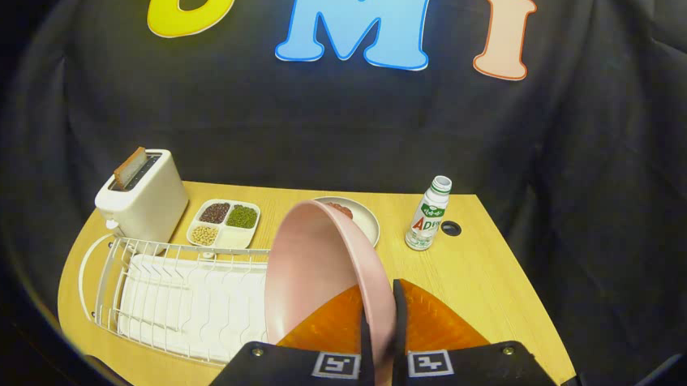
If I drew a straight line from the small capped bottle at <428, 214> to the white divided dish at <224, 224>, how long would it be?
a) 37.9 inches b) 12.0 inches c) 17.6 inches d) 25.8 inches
c
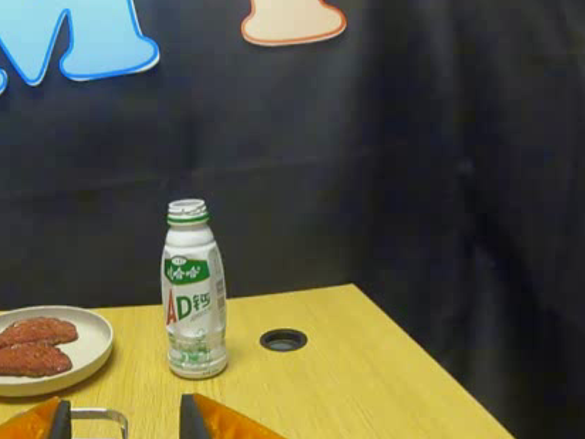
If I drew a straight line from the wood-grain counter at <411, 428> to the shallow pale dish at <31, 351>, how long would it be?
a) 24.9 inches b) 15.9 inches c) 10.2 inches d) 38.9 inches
b
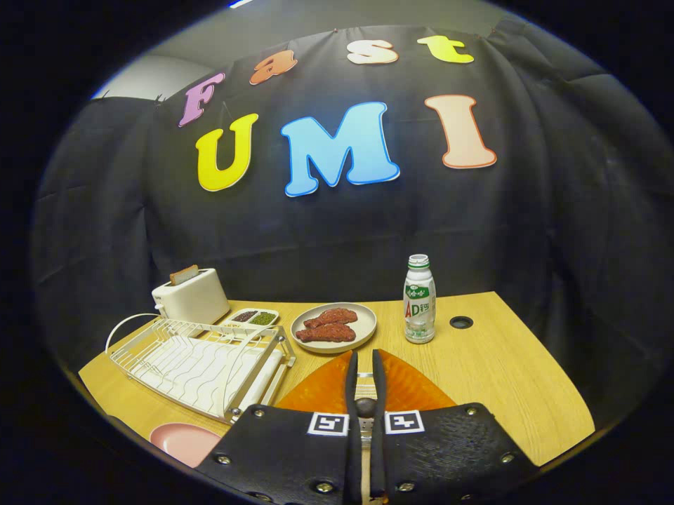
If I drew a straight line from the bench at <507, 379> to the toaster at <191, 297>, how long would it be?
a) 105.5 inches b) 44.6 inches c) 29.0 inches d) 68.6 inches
c
